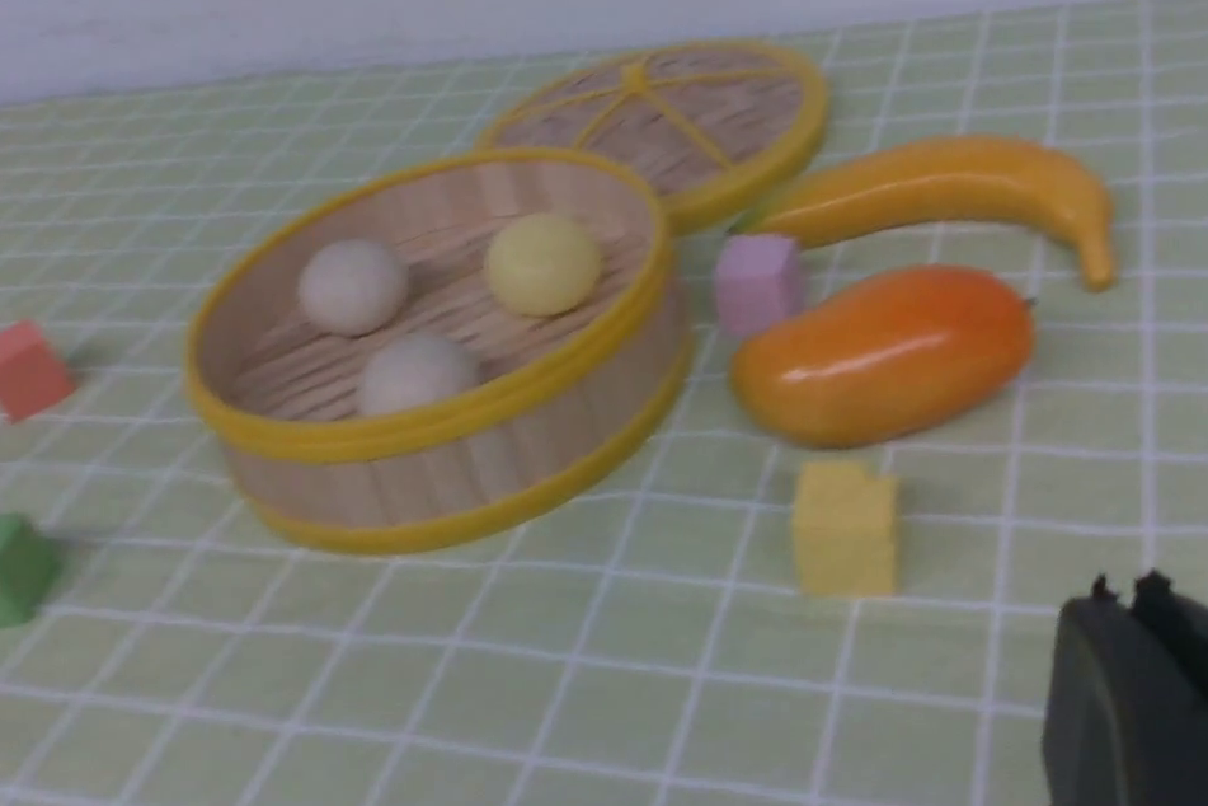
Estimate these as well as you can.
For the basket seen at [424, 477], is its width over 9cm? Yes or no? yes
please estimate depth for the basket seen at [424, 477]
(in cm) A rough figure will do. ~46cm
